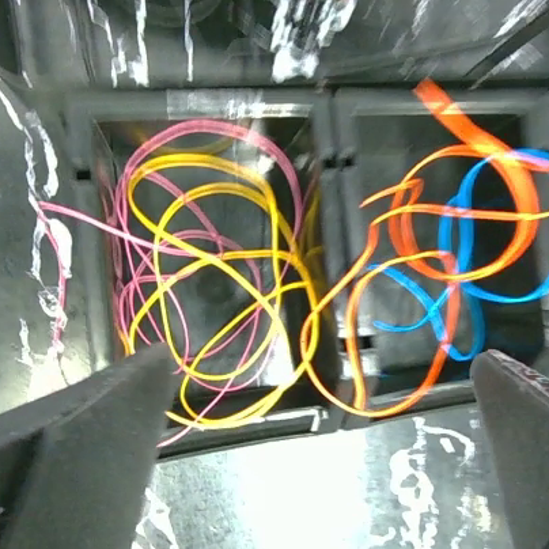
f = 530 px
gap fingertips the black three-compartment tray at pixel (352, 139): 0.144 m
